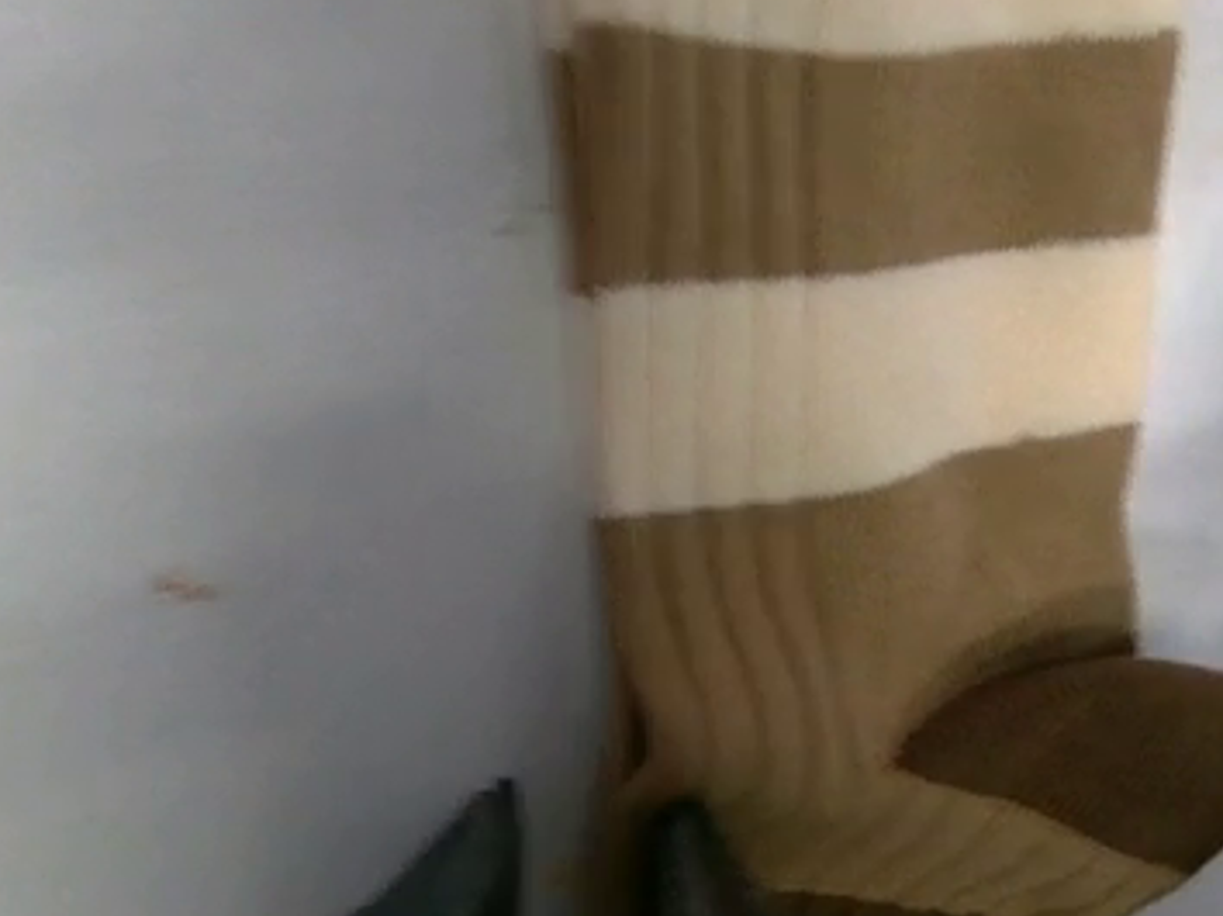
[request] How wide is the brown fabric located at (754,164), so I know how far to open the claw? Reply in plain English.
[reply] About 2.1 centimetres across.
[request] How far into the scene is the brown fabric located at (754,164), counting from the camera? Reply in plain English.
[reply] The brown fabric located at (754,164) sits about 13.8 centimetres away.
